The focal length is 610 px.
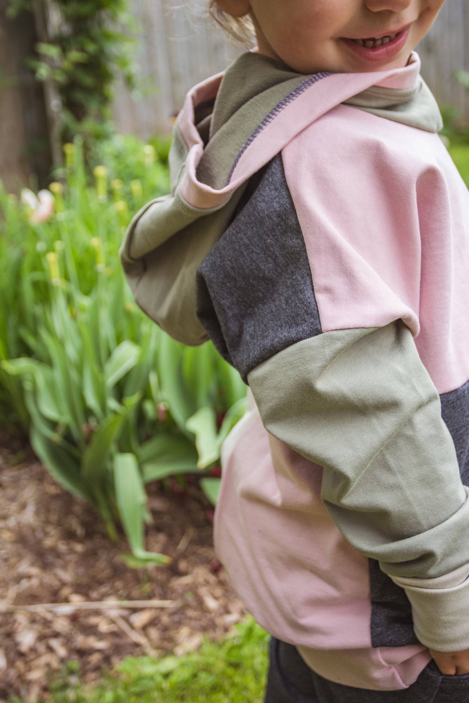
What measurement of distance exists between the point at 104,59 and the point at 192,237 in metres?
4.22

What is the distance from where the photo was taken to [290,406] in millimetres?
638

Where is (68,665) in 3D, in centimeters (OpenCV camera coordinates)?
(-44, 84, 164)

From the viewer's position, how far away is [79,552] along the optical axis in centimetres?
194

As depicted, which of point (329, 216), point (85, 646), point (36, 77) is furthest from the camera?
point (36, 77)

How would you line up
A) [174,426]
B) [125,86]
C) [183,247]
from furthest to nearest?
[125,86]
[174,426]
[183,247]

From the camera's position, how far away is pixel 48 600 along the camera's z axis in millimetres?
1795

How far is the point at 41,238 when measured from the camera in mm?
2438

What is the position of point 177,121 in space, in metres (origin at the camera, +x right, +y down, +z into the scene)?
(-0.08, -0.31, 0.82)

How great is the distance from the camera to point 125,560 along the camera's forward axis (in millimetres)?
1826

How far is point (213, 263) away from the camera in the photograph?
714 mm

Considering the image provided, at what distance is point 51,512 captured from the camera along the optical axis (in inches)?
80.8

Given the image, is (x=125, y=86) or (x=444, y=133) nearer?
(x=125, y=86)

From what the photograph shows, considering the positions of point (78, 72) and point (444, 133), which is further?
point (444, 133)

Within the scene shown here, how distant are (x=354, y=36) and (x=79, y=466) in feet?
5.45

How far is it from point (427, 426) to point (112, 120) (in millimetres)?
4571

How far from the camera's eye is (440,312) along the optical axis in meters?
0.68

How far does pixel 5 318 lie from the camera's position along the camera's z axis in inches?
92.4

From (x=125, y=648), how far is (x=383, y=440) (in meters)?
1.39

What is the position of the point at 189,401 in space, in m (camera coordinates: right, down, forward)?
(-0.14, 0.16, 1.95)

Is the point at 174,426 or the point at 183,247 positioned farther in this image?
the point at 174,426

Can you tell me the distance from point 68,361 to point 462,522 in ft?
4.82

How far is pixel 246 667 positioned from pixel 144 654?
0.29 meters
